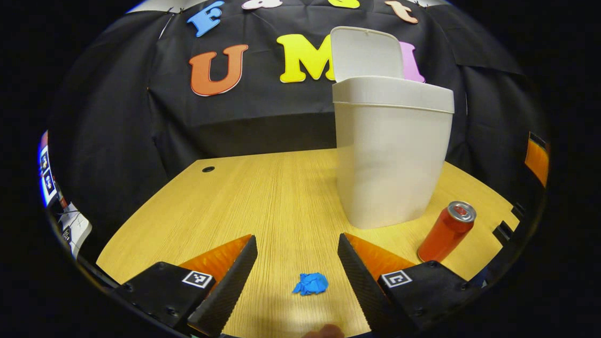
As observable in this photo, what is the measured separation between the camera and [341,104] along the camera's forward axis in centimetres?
24.5

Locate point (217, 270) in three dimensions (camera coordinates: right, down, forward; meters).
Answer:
(-0.053, 0.074, 0.081)

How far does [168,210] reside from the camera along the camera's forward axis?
1.046ft

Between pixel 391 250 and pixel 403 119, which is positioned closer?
pixel 403 119

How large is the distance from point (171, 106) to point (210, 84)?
0.719ft

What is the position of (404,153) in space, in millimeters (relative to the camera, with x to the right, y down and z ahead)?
(141, -24, 201)

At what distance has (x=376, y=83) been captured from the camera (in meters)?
0.16

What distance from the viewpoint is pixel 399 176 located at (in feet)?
0.72

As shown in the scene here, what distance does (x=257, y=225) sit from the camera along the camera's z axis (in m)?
0.30

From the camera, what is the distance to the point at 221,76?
21.97 inches

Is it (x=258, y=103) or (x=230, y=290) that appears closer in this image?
(x=230, y=290)

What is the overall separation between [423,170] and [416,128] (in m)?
0.08

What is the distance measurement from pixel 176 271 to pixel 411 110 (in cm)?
28.3

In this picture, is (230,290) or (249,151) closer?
(230,290)

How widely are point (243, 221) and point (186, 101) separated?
0.65 metres

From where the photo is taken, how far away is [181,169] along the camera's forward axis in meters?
0.69

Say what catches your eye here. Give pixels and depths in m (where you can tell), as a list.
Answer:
- small blue crumpled paper [310, 283]: 0.170 m
- red pop can [446, 231]
- wooden desk [260, 197]: 0.389 m
- white garbage bin [392, 154]: 0.203 m

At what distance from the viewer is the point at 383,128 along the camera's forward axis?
0.614ft
